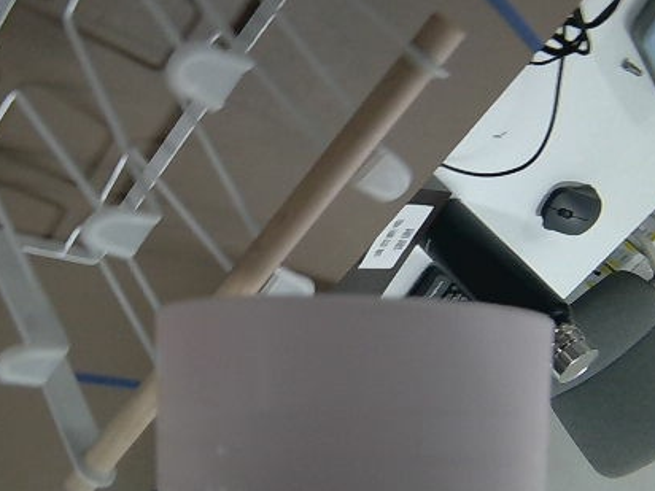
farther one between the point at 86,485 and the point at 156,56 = The point at 156,56.
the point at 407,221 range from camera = 27.8 in.
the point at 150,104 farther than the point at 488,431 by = 11.8 in.
